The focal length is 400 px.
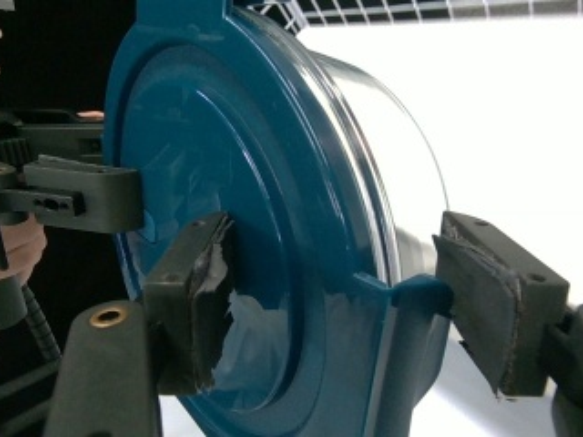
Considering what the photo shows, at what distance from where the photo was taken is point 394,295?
2.72 inches

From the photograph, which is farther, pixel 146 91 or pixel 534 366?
pixel 146 91

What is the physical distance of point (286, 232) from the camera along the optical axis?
0.276ft

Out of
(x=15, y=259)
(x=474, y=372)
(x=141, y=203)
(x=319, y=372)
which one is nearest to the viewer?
(x=319, y=372)

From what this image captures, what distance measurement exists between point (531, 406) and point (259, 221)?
0.305 meters

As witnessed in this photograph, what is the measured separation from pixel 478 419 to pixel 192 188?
0.303m

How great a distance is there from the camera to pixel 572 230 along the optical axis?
1.065 feet

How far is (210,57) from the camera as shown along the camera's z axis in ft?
0.312

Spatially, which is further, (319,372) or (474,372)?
(474,372)

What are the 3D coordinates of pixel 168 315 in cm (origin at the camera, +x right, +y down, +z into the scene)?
(-2.1, 1.7, 6.8)

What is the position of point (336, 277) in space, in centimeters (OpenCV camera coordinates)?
(0.9, 1.2, 7.7)

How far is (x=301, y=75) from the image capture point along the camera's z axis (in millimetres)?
80

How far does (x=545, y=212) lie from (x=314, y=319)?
0.343 meters

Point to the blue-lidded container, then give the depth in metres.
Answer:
[281,208], 0.085 metres

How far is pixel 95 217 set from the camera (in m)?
0.146

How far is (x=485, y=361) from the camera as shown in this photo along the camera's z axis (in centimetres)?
7.4

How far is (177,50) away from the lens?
106 mm

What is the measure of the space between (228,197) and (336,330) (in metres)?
0.041
